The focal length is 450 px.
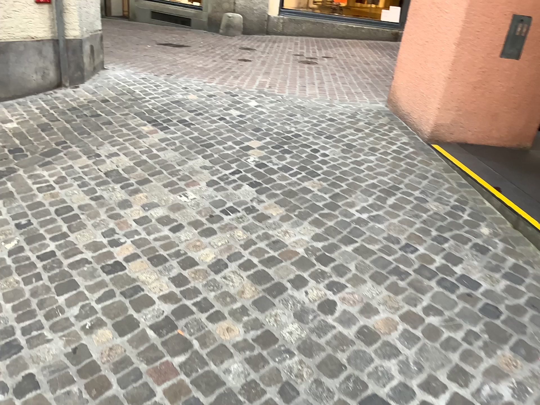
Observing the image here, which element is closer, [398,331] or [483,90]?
[398,331]

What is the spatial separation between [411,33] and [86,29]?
3.08 metres

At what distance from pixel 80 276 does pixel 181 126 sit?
6.45 feet

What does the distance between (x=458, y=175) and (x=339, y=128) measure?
1111 mm

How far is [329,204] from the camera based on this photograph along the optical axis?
9.06ft

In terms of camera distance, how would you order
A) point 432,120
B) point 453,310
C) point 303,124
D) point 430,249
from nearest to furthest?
1. point 453,310
2. point 430,249
3. point 432,120
4. point 303,124

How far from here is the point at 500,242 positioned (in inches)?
98.3

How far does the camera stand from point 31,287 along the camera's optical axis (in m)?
2.04

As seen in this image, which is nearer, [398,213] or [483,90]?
[398,213]

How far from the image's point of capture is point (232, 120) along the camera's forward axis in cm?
398

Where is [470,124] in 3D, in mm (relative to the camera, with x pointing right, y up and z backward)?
(1635, 625, -3570)

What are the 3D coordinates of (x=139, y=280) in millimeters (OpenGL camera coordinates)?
(-600, -369, -2125)

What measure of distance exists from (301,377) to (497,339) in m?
0.86

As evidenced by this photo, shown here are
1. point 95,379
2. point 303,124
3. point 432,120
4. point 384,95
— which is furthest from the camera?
point 384,95

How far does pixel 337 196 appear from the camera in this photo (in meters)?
2.85

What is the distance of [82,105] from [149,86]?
2.71 feet

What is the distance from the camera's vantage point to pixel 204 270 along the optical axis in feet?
7.24

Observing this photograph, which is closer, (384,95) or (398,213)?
(398,213)

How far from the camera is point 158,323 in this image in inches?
74.6

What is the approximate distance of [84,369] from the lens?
168 cm

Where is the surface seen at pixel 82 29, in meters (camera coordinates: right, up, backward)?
(-1.77, 1.68, -4.32)

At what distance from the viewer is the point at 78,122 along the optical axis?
3.83 meters

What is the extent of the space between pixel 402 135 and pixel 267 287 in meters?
2.33
